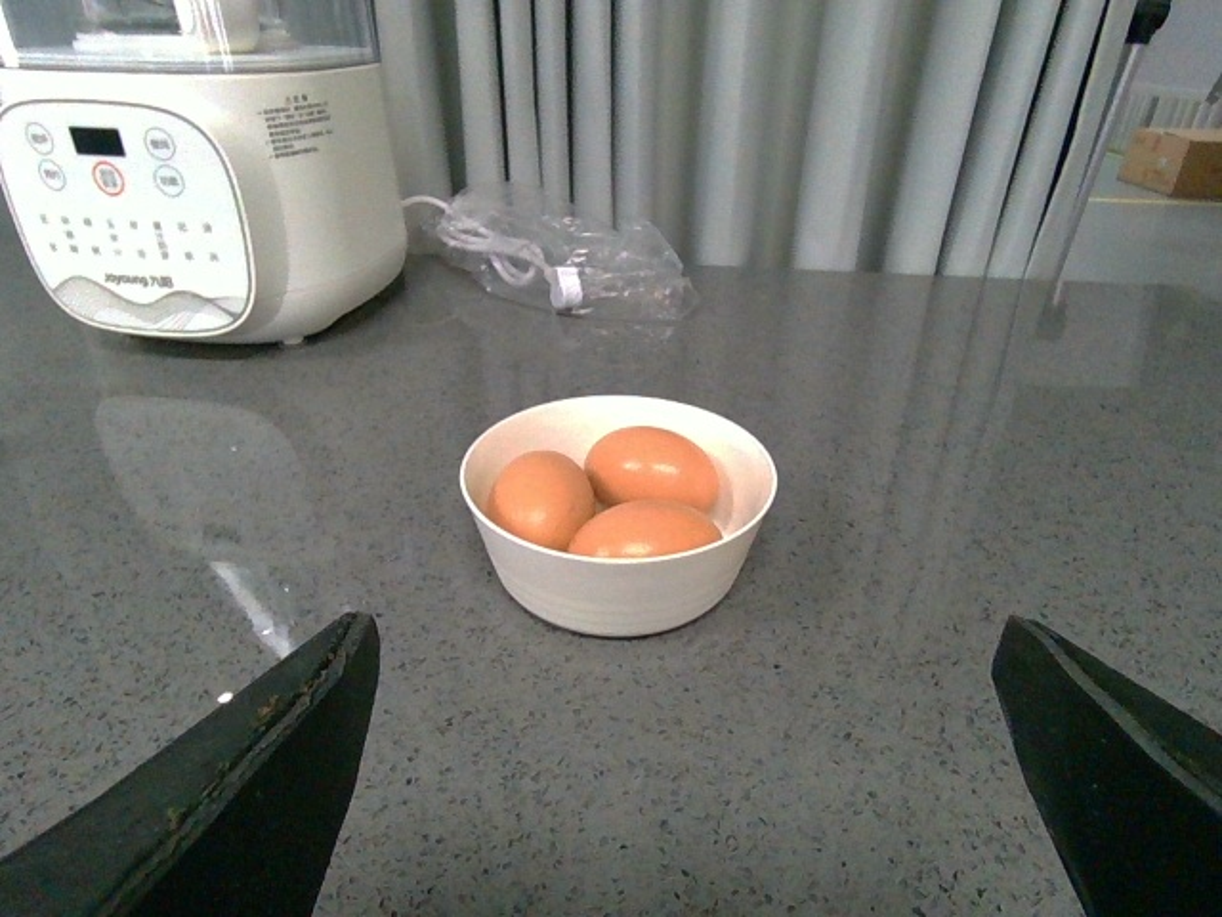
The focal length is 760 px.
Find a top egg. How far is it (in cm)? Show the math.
Position in the image: (638, 463)
Edge pixels: (585, 463), (714, 471)
Size in pixels = sqrt((714 - 585)^2 + (471 - 463)^2) = 129 px
Physical size: about 5.4 cm
Depth = focal length * physical size / size in pixels = 760 * 5.4 / 129 = 31.8 cm
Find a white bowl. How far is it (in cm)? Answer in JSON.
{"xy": [617, 597], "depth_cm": 25.0}
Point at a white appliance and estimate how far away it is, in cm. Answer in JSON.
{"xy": [201, 190], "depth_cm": 41.7}
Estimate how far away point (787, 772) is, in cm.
22.6
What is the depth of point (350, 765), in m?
0.092
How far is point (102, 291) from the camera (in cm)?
45.6
